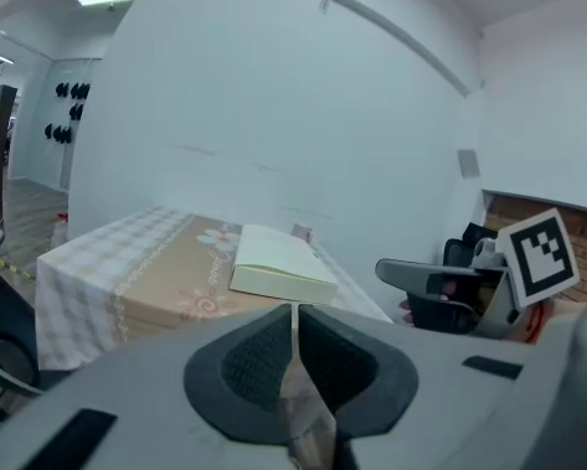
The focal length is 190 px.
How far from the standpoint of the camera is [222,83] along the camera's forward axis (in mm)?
634

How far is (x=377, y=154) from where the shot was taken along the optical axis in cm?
89.2

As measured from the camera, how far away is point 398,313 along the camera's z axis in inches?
52.57

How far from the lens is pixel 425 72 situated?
789 millimetres

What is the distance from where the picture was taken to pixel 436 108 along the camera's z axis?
2.887 feet

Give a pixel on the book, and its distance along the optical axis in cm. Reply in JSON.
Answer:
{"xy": [279, 267], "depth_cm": 41.2}

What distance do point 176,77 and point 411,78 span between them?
50.34 inches

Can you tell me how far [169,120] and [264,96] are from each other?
44.3cm

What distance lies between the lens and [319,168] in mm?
852

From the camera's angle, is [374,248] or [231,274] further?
[374,248]

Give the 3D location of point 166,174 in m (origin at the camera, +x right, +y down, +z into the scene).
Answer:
(-0.567, -0.263, 0.709)

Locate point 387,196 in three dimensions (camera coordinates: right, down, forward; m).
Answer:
(0.536, -0.211, 0.983)

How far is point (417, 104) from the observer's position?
848 millimetres

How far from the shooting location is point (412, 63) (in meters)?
0.76

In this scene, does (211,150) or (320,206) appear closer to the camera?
(211,150)

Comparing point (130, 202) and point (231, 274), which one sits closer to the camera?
point (231, 274)

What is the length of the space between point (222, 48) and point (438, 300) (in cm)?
109.1

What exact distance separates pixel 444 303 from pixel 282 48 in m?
1.06
